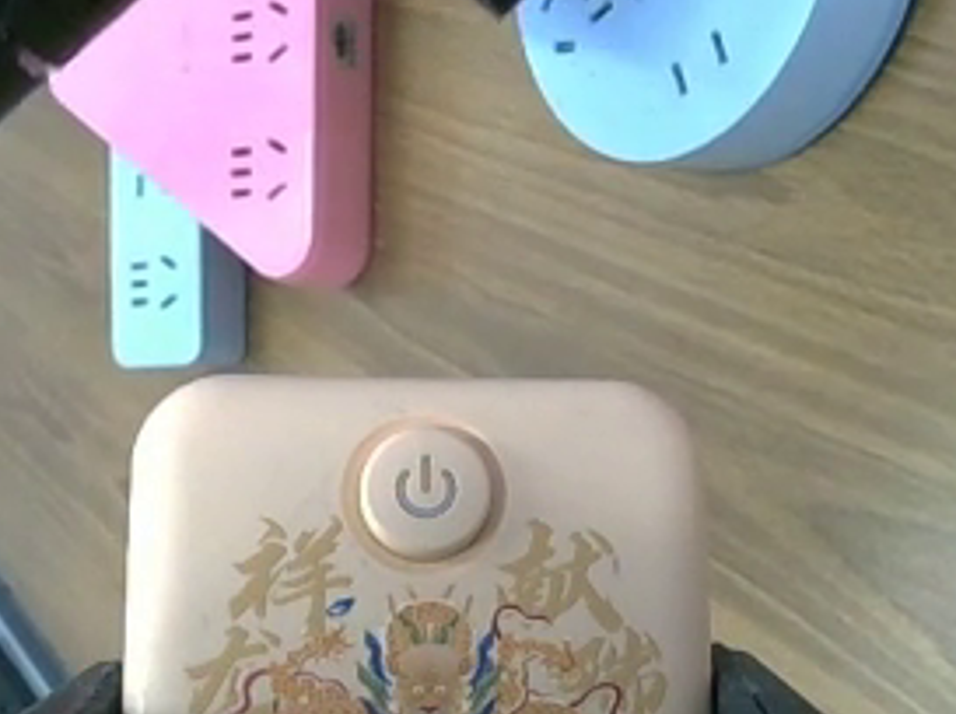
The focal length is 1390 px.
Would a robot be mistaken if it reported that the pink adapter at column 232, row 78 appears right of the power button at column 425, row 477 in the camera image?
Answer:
yes
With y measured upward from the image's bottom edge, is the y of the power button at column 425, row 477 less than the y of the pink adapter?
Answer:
yes
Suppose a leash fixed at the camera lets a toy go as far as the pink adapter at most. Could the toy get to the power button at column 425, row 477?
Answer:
yes
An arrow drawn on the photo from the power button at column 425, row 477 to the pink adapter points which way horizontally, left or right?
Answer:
left
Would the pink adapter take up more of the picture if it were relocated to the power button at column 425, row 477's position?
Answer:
yes
